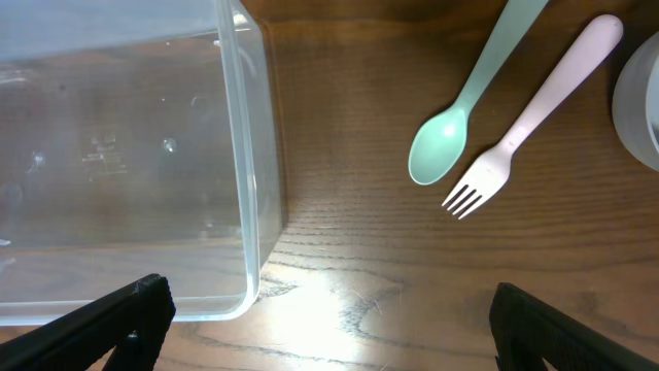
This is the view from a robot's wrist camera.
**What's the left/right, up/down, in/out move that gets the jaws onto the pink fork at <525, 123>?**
Right 13.5cm, up 1.5cm and forward 15.3cm

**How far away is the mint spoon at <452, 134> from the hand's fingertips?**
About 17.4cm

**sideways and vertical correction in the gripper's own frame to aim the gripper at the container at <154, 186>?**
Left 14.0cm and down 4.2cm

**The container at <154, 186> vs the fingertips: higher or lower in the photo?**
Higher

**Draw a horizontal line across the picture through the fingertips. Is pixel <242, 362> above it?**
No

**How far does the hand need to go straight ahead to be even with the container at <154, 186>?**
About 17.1cm

